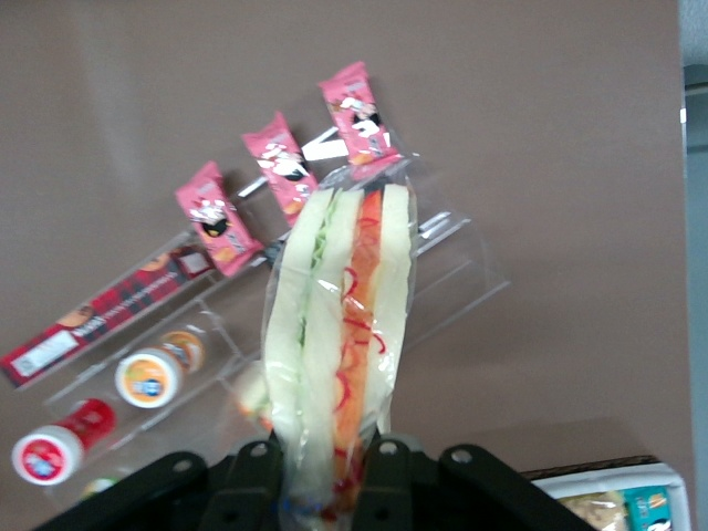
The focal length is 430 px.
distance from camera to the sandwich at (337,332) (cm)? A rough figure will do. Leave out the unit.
15
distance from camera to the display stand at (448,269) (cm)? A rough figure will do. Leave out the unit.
55
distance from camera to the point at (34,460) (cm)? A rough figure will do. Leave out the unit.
42
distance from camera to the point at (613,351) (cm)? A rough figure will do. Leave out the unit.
56
